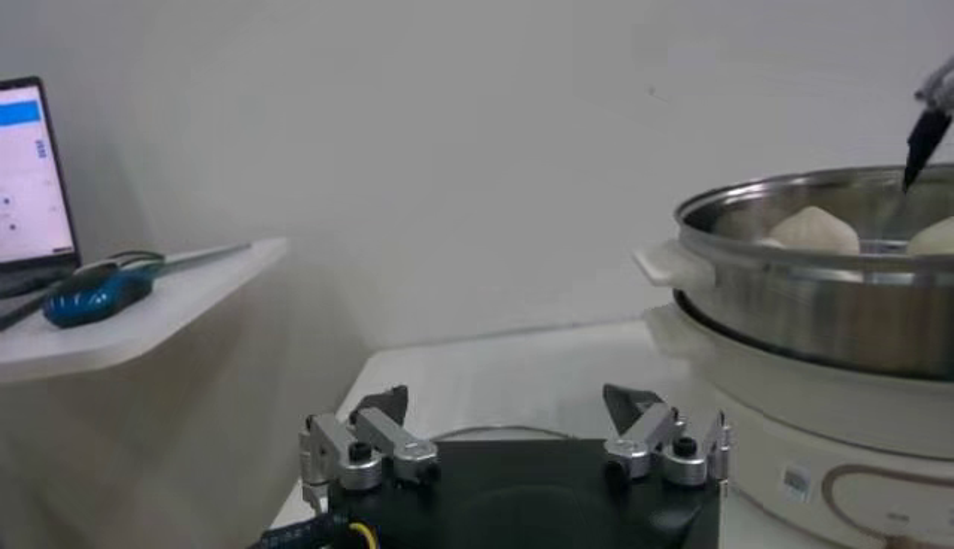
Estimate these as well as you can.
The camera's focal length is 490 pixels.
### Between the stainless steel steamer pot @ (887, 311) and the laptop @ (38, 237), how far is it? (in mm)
904 mm

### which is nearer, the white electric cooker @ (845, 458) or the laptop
the white electric cooker

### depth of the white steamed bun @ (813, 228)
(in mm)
434 mm

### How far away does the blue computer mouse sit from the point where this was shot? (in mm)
412 mm

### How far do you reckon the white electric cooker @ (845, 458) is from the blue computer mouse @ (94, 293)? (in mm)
582 mm

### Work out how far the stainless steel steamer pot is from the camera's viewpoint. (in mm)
268 mm

